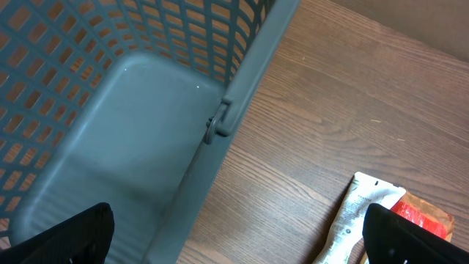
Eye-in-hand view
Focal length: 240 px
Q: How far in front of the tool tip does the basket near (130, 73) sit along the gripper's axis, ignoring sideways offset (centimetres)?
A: 35.5
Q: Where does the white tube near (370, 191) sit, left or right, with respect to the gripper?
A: right
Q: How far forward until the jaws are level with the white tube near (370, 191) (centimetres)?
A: 21.8
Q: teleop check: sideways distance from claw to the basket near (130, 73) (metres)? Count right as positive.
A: -0.187
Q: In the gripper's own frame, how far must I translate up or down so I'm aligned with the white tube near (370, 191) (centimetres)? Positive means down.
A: 16.9
